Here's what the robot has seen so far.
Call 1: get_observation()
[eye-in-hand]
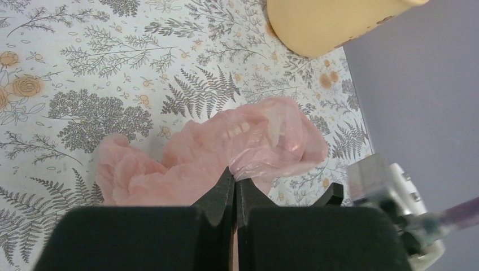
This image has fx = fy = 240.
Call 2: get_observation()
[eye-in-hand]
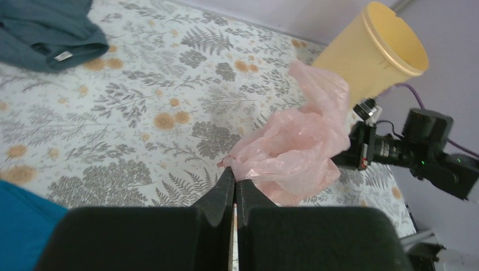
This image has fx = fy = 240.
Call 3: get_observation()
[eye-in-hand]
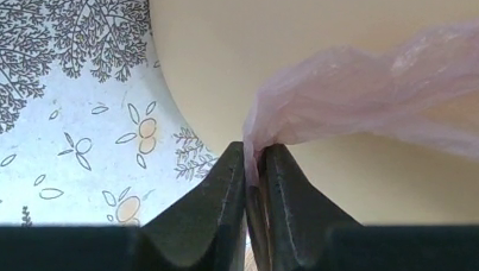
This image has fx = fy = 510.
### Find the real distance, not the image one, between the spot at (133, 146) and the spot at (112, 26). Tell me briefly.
Just about 54 mm.

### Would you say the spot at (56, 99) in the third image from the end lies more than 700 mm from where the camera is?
No.

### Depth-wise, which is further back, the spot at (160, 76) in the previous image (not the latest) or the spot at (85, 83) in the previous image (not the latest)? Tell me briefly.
That's the spot at (160, 76) in the previous image (not the latest).

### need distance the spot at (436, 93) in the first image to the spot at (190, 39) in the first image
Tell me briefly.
~570 mm

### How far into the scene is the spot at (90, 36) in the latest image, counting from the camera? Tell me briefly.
189 mm or so.

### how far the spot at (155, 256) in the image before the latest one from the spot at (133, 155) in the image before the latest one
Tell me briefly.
I get 454 mm.

